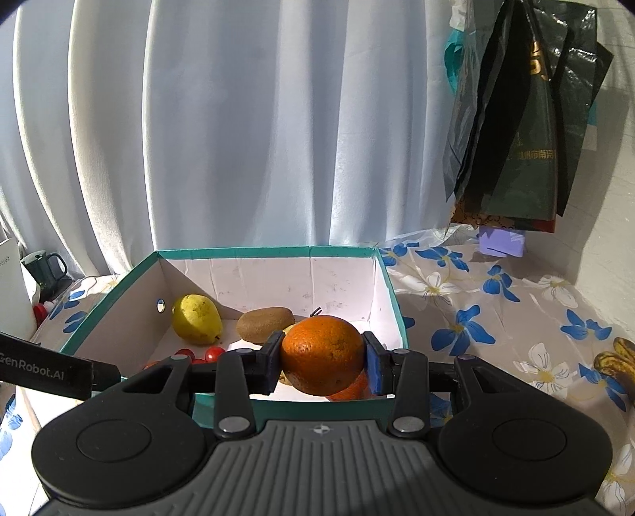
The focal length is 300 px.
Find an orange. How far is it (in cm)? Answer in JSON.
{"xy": [322, 350], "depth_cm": 11.4}
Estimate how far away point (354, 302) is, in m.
0.37
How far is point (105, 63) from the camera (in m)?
0.30
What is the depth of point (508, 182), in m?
0.32
